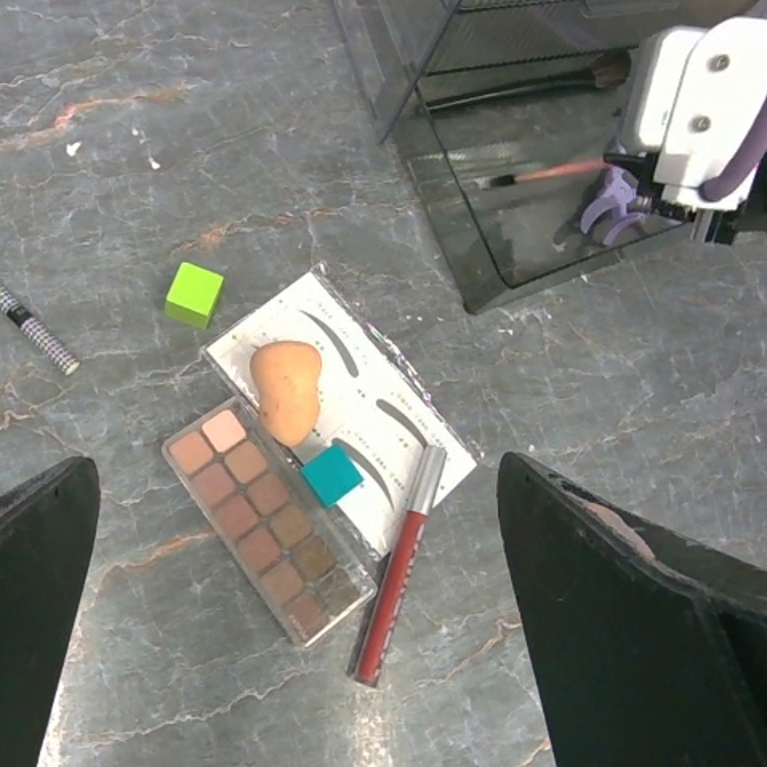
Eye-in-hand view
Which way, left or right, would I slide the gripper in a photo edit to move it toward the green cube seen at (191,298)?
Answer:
left
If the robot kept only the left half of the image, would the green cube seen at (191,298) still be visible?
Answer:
yes
